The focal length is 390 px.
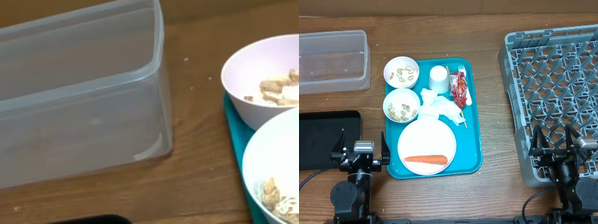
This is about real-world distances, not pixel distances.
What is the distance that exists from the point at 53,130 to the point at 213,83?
190mm

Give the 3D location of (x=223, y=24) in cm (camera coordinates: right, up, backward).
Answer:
(10.8, 12.7, -55.6)

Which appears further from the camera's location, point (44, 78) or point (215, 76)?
point (44, 78)

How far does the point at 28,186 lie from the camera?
1.261ft

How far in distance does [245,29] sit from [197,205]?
30.1cm

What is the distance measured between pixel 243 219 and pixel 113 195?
11.3 cm

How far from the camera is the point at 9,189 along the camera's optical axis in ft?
1.276

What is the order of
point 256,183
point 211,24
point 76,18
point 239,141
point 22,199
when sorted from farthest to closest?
point 211,24, point 76,18, point 22,199, point 239,141, point 256,183

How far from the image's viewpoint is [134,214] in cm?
32.1

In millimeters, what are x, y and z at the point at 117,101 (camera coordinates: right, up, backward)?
(-25, 9, -318)

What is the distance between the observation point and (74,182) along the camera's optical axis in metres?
0.371

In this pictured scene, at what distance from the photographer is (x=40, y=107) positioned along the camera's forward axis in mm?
321

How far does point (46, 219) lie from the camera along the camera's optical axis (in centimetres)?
34.3

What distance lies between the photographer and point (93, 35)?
0.458 m

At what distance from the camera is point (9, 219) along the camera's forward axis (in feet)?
1.167

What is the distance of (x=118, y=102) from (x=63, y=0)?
0.352 meters

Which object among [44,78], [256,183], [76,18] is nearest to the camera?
[256,183]

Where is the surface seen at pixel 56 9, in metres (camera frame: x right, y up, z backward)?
(-0.148, 0.164, -0.619)

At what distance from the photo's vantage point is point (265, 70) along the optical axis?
0.397m

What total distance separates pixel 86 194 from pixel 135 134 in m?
0.069

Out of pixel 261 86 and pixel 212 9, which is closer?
pixel 261 86

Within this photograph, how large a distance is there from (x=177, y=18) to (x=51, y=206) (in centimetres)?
36.2

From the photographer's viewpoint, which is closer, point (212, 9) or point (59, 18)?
point (59, 18)
